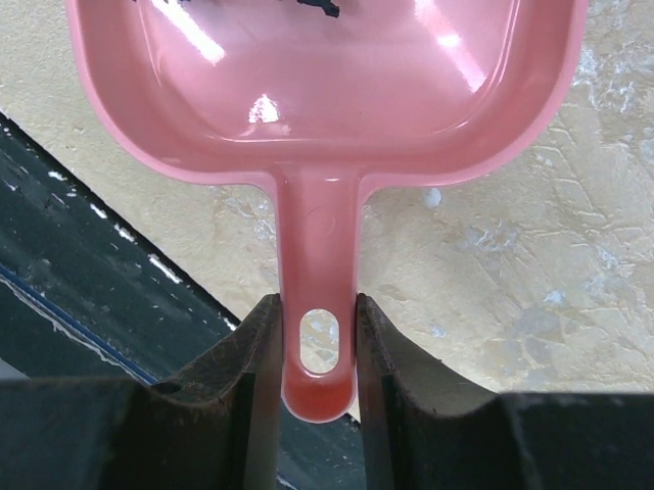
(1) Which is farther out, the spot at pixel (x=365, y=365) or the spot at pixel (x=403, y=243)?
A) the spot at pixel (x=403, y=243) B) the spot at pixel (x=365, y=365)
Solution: A
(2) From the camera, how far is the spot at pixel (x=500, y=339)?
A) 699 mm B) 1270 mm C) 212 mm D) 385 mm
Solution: C
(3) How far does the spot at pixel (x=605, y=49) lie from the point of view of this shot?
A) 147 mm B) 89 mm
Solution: A
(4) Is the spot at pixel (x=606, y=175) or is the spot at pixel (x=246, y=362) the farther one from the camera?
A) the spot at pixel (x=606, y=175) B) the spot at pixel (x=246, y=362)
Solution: A
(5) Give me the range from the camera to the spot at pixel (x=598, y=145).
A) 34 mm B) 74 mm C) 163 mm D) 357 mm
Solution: C
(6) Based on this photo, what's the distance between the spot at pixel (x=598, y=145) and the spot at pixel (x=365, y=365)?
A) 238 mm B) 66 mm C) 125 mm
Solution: C
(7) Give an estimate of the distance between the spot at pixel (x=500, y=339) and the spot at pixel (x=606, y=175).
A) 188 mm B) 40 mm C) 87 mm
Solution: C
